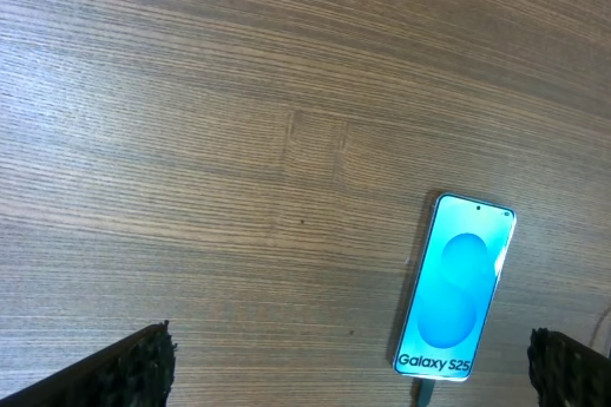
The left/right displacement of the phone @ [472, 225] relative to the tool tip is 0.087m right.
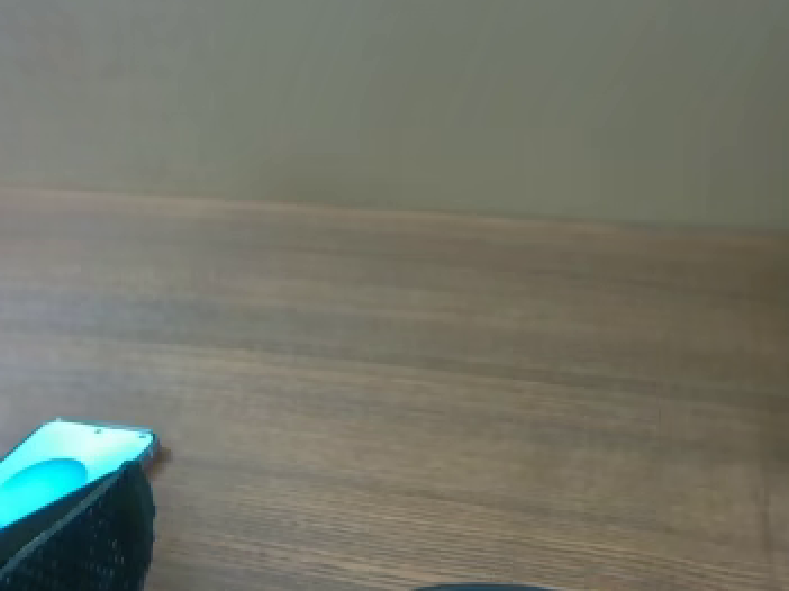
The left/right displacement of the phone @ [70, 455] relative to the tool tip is 0.217m left.
